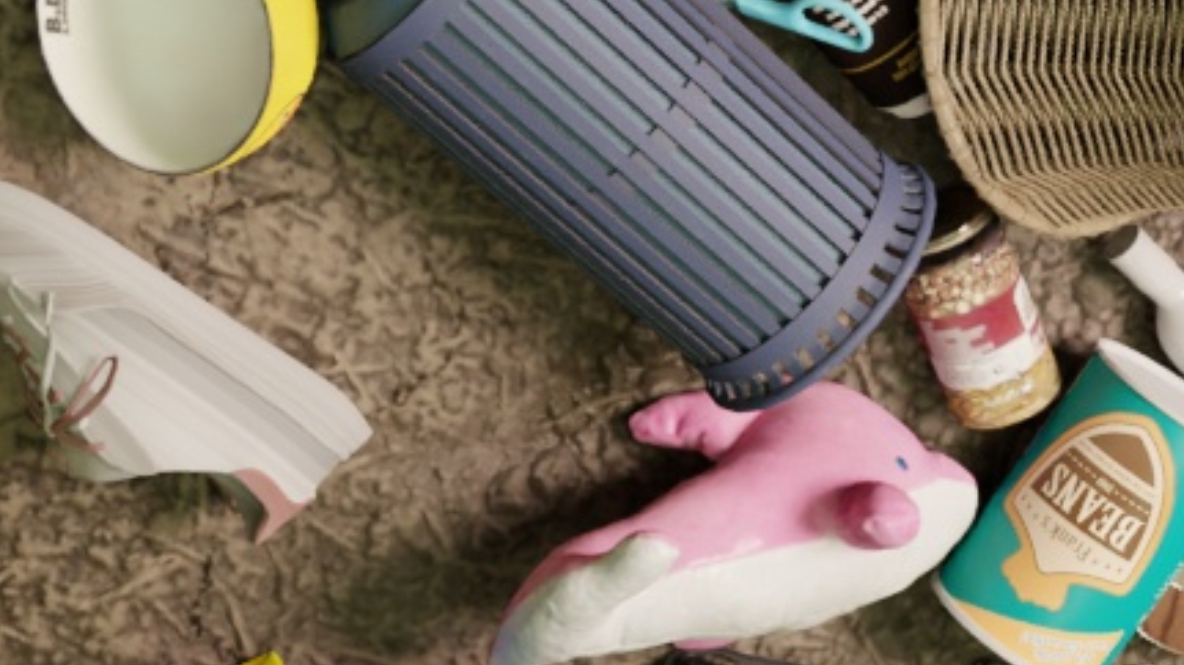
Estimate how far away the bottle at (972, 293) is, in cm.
120.9
